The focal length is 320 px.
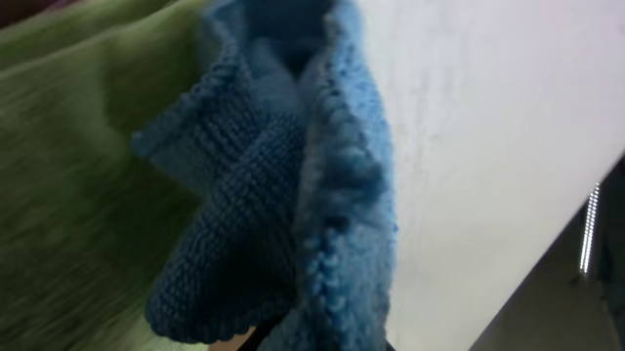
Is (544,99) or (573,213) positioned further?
(573,213)

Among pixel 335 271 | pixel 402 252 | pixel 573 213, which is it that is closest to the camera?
pixel 335 271

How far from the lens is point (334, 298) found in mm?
61

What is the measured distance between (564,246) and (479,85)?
3614mm

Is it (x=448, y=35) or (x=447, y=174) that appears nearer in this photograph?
(x=448, y=35)

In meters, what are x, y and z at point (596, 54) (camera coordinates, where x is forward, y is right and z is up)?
(0.267, 0.239, 0.104)

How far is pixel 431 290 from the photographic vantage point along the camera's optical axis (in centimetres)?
73.3

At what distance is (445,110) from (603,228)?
322.4cm

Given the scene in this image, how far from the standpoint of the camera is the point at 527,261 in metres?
0.55

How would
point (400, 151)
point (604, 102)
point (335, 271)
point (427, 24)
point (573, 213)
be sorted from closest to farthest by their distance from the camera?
point (335, 271) < point (427, 24) < point (604, 102) < point (400, 151) < point (573, 213)

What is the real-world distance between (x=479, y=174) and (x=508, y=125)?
8.5cm

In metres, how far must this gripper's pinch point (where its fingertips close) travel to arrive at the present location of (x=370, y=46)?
0.26

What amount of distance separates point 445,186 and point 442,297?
0.44 metres

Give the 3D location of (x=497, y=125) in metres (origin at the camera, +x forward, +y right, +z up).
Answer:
(0.344, 0.199, 0.055)

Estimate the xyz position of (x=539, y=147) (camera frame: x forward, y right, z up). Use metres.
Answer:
(0.355, 0.254, 0.032)

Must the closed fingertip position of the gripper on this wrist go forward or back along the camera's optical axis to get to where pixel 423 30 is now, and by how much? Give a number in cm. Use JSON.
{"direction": "forward", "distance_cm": 18.3}

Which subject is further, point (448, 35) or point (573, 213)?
point (573, 213)

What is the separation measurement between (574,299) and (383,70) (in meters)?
3.47

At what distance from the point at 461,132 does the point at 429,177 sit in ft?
0.29

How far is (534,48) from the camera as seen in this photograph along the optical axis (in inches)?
10.71

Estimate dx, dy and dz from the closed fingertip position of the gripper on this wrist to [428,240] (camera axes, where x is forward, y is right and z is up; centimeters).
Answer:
(46.7, 20.2, -8.1)

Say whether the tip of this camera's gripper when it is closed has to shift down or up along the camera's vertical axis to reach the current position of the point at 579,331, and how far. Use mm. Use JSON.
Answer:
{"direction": "down", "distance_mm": 1230}

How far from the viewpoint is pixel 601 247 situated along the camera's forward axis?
2621mm

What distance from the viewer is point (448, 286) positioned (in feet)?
2.30

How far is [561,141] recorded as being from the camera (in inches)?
13.54

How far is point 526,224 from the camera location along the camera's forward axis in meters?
0.47

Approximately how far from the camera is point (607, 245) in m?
2.54
